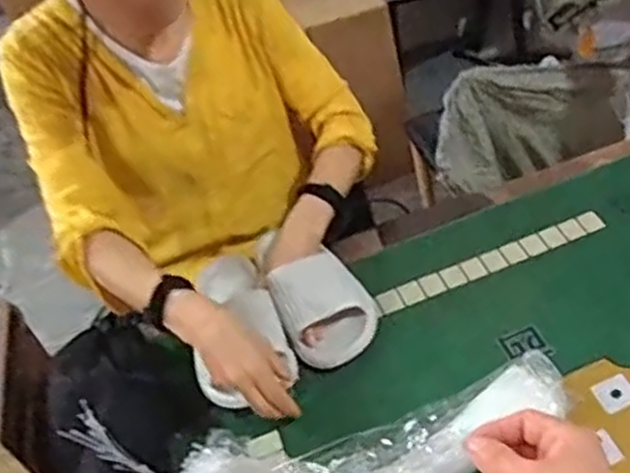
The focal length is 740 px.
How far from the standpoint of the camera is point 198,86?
1109 millimetres

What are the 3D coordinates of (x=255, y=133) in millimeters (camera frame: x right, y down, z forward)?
(-76, -145, 1145)

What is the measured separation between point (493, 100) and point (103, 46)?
2.159 feet

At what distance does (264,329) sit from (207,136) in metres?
0.315

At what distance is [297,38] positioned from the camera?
3.702 ft

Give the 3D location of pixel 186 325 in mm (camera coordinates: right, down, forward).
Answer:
(-137, 102, 886)

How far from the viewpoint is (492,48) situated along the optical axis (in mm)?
2712

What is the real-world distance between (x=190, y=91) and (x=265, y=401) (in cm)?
46.7

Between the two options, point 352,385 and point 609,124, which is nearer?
point 352,385

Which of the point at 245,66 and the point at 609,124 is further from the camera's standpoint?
the point at 609,124

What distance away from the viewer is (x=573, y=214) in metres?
1.026

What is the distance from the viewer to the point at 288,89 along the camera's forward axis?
45.24 inches

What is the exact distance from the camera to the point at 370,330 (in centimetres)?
95.9

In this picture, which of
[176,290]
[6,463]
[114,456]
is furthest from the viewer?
[176,290]

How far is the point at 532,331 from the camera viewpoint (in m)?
0.886

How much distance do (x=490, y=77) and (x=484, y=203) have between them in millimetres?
300

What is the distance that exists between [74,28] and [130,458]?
570mm

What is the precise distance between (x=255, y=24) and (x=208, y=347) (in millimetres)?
484

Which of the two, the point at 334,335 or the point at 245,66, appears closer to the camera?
the point at 334,335

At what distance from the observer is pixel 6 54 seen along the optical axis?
41.35 inches

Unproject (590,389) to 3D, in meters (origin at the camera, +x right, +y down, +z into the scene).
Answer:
(0.313, 0.174, 0.796)

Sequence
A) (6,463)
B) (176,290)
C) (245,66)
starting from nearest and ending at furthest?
(6,463) → (176,290) → (245,66)

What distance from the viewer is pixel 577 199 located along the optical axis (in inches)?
40.37
